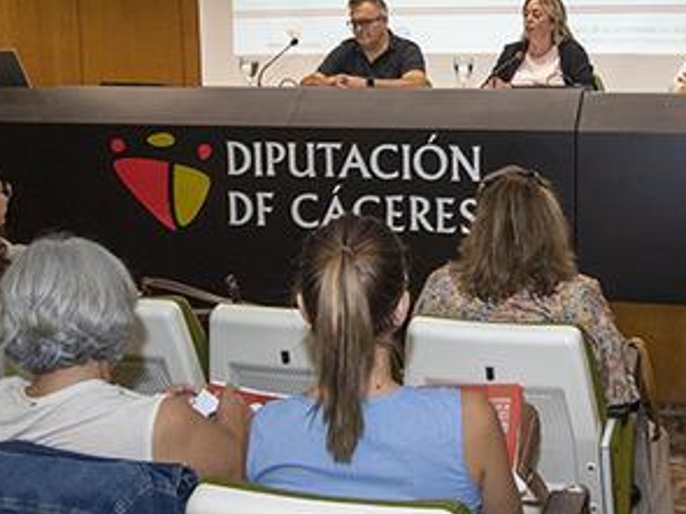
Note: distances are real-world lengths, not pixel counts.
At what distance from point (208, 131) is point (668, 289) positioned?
190 cm

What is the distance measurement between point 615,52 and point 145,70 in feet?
10.8

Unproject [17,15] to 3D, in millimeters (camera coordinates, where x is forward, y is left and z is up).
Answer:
(7909, 2256, 1742)

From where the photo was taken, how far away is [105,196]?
15.0 feet

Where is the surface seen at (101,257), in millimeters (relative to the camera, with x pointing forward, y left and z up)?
(1867, 387, 7)

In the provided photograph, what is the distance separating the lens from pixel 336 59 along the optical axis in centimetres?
499

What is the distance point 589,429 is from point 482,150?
177cm

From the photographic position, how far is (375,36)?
192 inches

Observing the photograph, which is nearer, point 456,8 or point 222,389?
point 222,389

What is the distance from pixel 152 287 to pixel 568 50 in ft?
6.67

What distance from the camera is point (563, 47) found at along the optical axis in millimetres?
4625

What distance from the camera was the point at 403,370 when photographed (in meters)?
2.21

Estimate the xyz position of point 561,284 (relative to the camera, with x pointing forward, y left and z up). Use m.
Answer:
(2.47, -0.52, -0.07)

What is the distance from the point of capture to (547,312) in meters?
2.42

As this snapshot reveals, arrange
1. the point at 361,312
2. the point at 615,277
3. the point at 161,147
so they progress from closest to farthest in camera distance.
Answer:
1. the point at 361,312
2. the point at 615,277
3. the point at 161,147

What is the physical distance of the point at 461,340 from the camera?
2237 mm

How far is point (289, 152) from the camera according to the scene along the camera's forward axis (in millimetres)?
4179

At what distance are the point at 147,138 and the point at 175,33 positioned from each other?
3.12 metres

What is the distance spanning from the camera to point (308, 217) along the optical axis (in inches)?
166

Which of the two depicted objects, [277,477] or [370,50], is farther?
[370,50]

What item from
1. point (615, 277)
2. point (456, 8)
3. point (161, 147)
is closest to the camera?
point (615, 277)

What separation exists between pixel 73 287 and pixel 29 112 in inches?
122

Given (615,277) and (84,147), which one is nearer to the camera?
(615,277)
